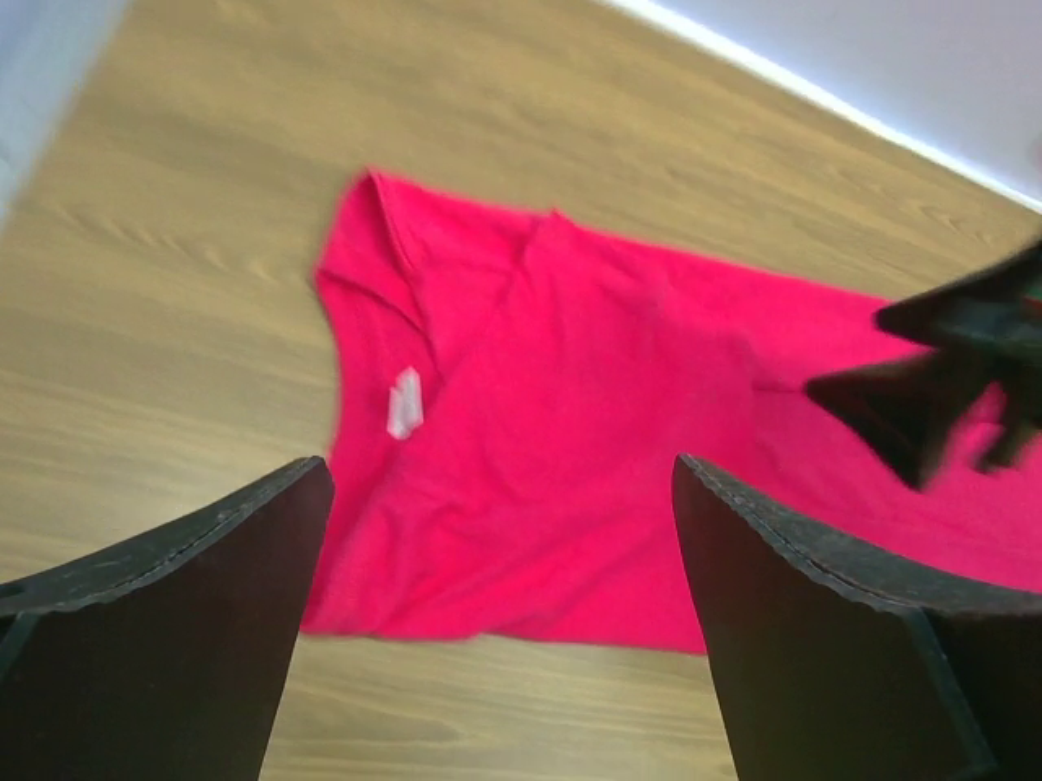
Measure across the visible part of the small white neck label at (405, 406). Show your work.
Actual span ~ 3.7 cm
Endpoints: (405, 370), (405, 438)
Span in the image = 438 - 370 = 68 px
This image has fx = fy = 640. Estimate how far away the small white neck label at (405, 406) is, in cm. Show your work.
Depth = focal length * actual span / span in the image = 640 * 3.7 / 68 = 34.8 cm
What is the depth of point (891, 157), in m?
0.563
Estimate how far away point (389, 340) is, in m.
0.345
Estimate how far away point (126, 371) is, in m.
0.300
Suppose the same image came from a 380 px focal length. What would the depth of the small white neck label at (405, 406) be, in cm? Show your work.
Depth = focal length * actual span / span in the image = 380 * 3.7 / 68 = 20.7 cm
